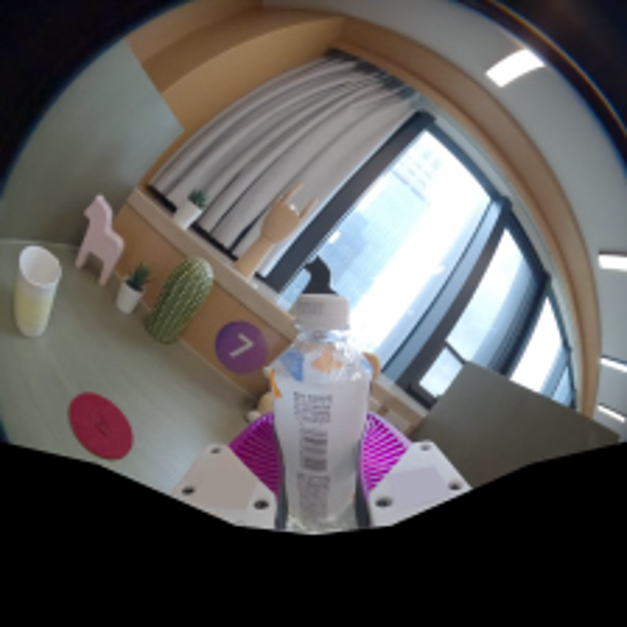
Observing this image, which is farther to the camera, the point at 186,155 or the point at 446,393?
the point at 186,155

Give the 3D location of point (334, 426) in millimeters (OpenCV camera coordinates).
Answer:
(9, 51, 100)

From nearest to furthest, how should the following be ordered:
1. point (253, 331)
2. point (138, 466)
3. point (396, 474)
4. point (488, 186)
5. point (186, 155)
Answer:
point (396, 474) < point (138, 466) < point (253, 331) < point (186, 155) < point (488, 186)

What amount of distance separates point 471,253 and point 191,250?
138.5cm

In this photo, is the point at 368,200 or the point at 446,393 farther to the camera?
the point at 368,200

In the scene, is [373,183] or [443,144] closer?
[373,183]

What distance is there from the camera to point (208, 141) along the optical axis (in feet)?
2.14

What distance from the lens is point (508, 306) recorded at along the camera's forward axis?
129.9cm

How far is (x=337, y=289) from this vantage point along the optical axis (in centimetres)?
115.9

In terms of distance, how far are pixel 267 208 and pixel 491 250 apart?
48.88 inches

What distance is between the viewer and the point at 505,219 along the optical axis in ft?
3.65

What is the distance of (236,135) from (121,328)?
2.386 feet

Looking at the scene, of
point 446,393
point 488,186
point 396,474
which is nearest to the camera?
point 396,474

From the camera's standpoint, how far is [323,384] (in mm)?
97

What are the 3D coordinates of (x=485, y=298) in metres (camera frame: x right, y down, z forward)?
(1.057, -0.089, 1.235)

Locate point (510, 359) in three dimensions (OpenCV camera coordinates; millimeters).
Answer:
(1416, 340, 1300)

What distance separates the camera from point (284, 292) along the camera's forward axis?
1.03 metres

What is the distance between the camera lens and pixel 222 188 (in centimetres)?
71.4

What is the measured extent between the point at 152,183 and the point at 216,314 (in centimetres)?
69.2

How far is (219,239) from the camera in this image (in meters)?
0.74

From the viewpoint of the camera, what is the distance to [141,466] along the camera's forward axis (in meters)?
0.17

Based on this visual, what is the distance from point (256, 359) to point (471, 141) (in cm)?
144.6

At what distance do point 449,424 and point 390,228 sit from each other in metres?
0.97
